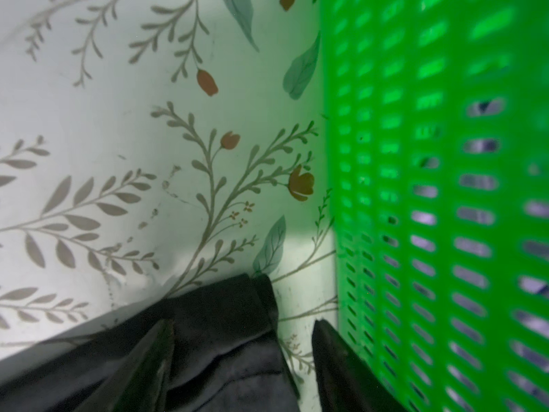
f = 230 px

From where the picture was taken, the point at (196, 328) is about 10.1 cm away.
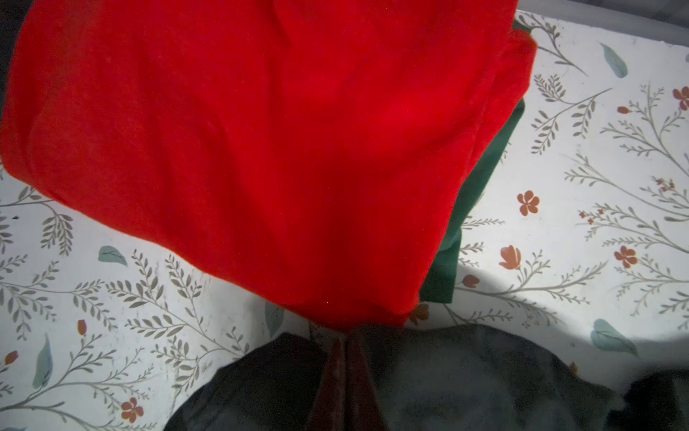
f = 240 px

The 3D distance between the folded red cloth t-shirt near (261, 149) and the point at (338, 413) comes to 10.9 cm.
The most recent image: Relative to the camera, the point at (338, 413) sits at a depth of 6.2 cm.
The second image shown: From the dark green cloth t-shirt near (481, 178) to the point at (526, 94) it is 8.6 cm.
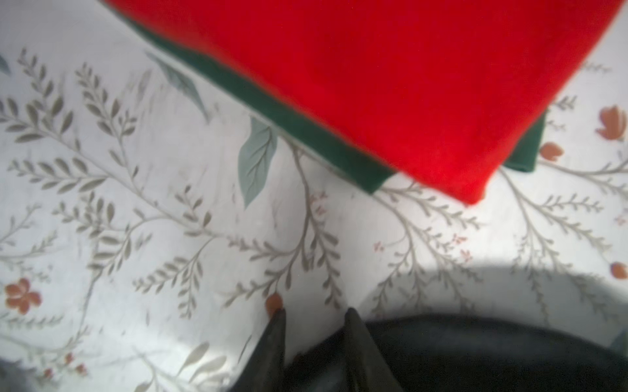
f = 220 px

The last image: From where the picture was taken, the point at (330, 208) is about 9.9 cm away.
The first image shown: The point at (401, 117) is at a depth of 7.9 cm.
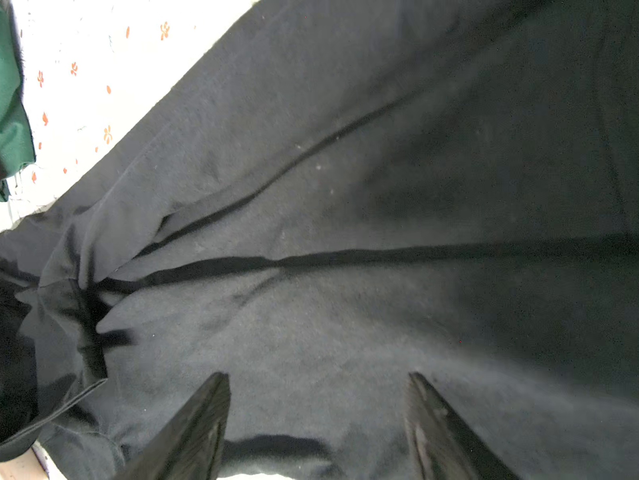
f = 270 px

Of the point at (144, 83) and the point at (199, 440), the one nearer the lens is the point at (199, 440).
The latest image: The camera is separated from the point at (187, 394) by 22.0 cm.
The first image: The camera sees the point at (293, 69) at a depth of 10.8 cm.
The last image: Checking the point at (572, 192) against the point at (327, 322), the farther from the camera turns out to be the point at (327, 322).
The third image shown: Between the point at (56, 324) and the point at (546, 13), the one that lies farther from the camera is the point at (56, 324).
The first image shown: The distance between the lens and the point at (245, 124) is 10.1 cm.
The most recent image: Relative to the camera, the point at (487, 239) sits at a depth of 12.1 cm.
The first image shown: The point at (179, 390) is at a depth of 10.3 cm.
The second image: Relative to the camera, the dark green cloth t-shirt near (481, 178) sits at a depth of 15.8 cm.
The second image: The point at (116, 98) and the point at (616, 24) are 35.5 cm apart.
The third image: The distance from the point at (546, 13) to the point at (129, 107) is 14.1 cm.
